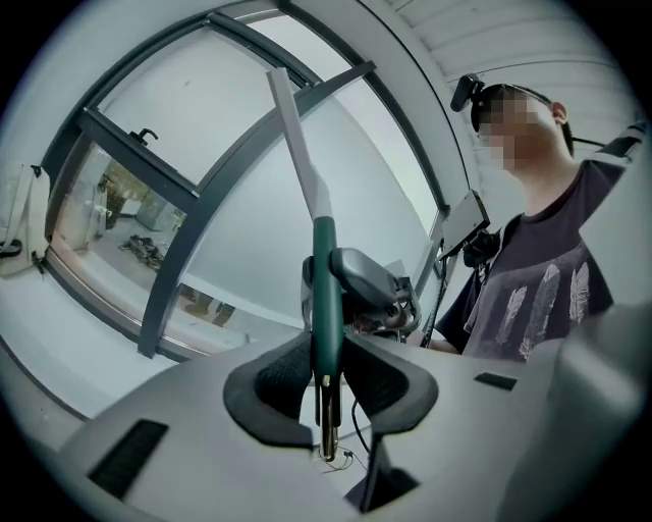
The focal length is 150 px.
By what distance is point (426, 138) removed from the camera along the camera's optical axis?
1079 millimetres

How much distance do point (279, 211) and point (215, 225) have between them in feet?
0.868

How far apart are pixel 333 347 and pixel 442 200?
7.234 ft

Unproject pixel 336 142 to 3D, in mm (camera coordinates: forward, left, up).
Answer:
(752, -52, 667)

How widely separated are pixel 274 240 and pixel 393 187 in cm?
97.3

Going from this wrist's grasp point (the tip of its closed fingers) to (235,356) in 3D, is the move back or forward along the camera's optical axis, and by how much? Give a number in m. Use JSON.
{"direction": "back", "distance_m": 0.046}

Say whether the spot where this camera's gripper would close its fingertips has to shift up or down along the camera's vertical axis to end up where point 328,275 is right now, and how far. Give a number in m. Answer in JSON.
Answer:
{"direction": "up", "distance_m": 0.041}

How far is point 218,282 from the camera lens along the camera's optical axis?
1.717 ft

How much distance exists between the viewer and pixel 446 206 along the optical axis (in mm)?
1626

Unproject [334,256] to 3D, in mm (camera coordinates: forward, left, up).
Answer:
(108, -5, 2)

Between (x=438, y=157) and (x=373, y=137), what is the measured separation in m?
0.843

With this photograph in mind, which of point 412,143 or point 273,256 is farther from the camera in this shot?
point 412,143

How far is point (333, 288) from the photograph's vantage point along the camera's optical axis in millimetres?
111

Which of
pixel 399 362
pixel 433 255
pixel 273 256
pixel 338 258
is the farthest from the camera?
pixel 433 255

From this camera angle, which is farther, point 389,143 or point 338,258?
point 389,143

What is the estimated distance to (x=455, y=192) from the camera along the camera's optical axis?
138.0cm

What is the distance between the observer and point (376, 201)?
0.957 m

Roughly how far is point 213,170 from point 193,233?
0.261 m

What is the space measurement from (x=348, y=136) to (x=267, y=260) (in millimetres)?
872

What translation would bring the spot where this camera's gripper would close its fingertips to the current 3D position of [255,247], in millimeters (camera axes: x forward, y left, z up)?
(479, 301, 101)

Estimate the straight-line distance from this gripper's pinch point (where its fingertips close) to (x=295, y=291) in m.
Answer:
0.616

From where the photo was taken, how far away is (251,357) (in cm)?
6.5

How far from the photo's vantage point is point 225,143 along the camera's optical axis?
49.7cm

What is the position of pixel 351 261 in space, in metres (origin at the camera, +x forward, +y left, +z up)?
(0.103, -0.016, -0.002)

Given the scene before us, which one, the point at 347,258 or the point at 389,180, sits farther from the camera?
the point at 389,180

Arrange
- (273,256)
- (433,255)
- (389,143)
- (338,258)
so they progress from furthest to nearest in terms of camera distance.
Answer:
(433,255)
(389,143)
(273,256)
(338,258)

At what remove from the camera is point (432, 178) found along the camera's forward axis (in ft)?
4.614
